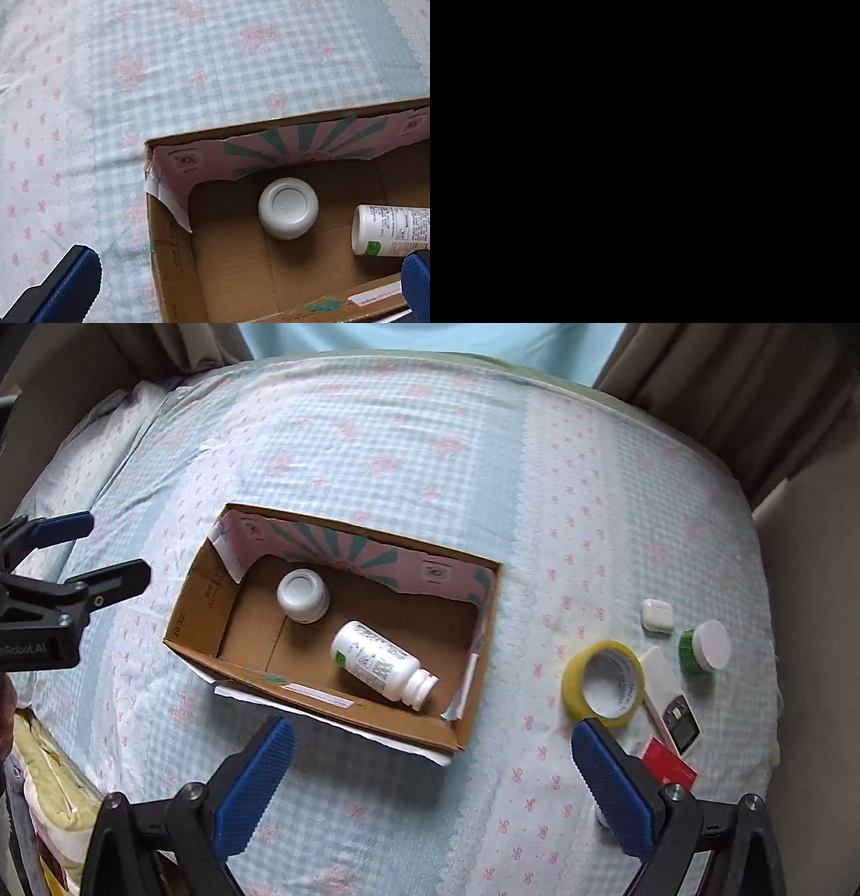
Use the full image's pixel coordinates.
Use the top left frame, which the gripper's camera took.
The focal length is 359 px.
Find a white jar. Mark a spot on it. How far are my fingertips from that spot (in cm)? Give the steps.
Where the fingertips would meet: pixel (252, 242), depth ~ 13.1 cm
White jar: pixel (288, 209), depth ~ 32.4 cm
Ahead = object depth - fingertip depth = 32.4 - 13.1 = 19.3 cm
Right of the fingertips ~ 3.2 cm
Down from the fingertips ~ 2.0 cm
Distance = sqrt(ahead**2 + right**2 + down**2) = sqrt(19.3**2 + 3.2**2 + 2.0**2) = 19.7 cm
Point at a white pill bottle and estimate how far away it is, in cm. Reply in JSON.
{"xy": [403, 230], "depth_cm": 30.7}
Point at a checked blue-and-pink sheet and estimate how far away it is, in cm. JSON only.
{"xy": [79, 84], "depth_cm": 43.6}
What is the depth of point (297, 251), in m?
0.351
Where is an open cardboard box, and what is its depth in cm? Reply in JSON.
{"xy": [189, 310], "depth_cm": 27.9}
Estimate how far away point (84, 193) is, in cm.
37.9
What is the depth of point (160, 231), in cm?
27.5
